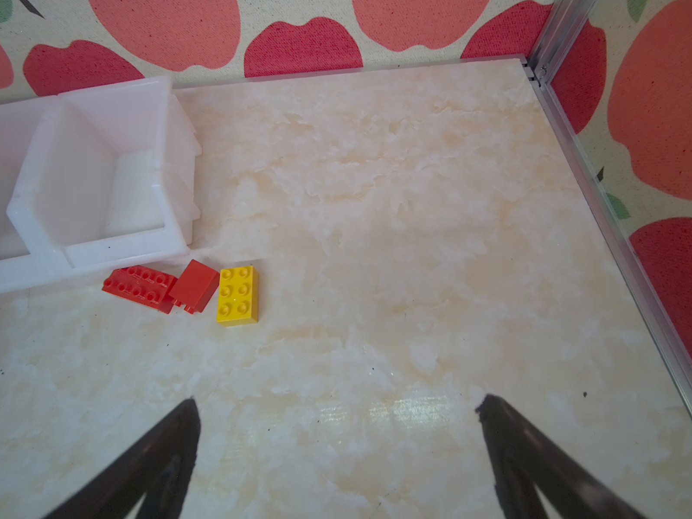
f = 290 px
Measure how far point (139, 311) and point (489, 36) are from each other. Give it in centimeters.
54.7 cm

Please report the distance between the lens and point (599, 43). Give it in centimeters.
36.5 cm

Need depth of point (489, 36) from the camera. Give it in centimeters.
41.0 cm

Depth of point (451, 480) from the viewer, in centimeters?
22.6 cm

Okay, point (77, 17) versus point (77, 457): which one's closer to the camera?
point (77, 457)

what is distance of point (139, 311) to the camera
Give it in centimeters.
28.5 cm

